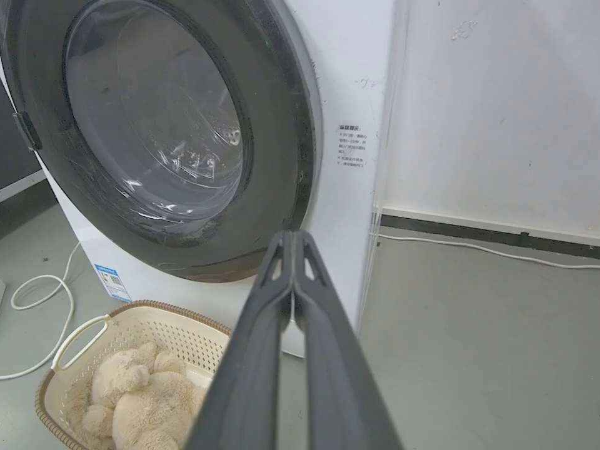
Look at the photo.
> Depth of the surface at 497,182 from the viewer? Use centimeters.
Around 82.5 cm.
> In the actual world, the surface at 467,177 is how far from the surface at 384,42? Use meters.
Straight line: 0.684 m.
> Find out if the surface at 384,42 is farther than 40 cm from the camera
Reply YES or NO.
NO.
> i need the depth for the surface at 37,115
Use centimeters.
Close to 44.5 cm.
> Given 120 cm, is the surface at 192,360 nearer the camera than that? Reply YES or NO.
YES.
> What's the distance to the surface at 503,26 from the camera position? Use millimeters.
About 643 mm.
